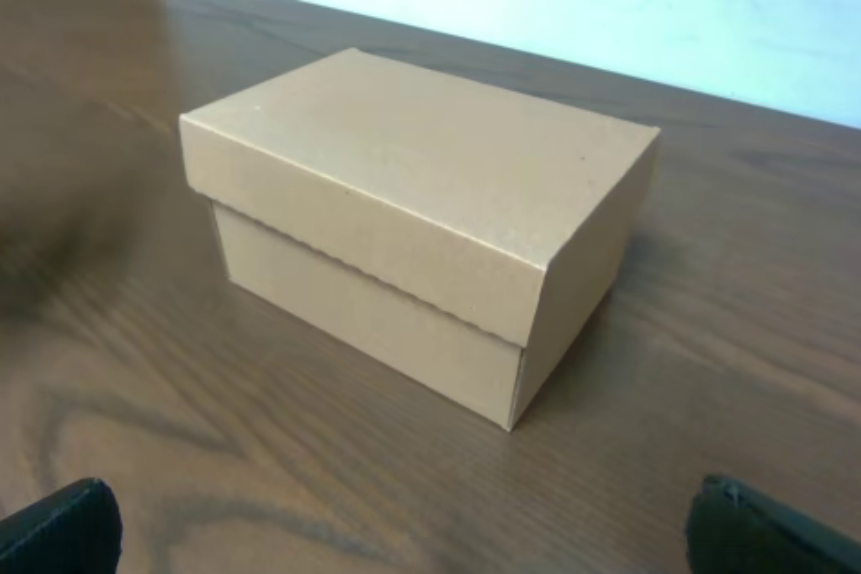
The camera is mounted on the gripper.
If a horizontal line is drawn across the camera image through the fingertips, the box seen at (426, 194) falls above it.
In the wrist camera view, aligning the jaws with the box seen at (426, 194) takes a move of 1.2 cm to the right and 1.3 cm up.
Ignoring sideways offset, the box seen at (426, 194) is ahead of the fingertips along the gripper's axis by 16.5 cm.
